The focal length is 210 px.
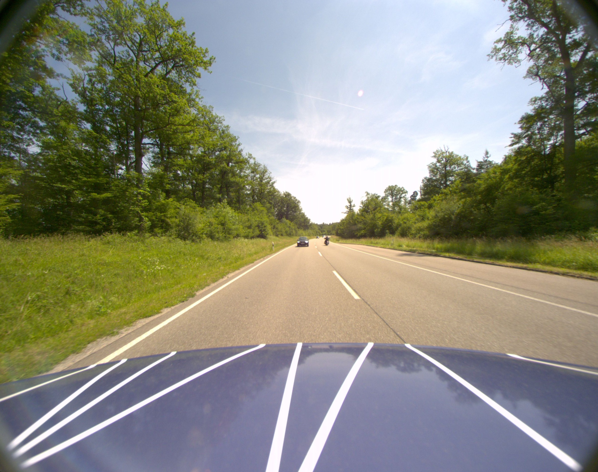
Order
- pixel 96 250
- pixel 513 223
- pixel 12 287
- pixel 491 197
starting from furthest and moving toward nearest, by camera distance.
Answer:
pixel 491 197
pixel 513 223
pixel 96 250
pixel 12 287

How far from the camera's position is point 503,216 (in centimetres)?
1711

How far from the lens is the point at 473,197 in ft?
68.4

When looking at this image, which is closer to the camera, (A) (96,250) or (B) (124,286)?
(B) (124,286)

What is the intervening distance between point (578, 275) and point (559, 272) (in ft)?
2.19

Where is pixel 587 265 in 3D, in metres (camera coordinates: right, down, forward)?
(11.67, 1.11, 8.52)

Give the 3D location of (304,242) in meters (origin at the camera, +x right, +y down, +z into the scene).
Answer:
(0.63, 0.65, 33.16)

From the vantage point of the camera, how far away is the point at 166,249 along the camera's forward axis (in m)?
13.9

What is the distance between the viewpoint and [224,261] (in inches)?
615

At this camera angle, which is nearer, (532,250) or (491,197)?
(532,250)

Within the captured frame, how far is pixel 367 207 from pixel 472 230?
32474 mm

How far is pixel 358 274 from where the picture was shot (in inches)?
348

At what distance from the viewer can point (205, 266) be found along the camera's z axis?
1376 cm

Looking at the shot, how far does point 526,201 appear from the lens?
15.5 m

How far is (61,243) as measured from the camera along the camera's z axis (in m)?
11.3

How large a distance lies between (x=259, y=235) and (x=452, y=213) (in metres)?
32.3

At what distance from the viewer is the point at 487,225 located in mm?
18908

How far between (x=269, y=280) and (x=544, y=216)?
2002 centimetres

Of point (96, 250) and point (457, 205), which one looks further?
point (457, 205)

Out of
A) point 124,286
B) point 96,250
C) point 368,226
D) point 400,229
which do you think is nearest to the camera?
point 124,286

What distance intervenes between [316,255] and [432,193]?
54279 millimetres

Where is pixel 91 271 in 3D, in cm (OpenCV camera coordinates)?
(-802, 128, 805)

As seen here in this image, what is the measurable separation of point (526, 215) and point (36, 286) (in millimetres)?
26413
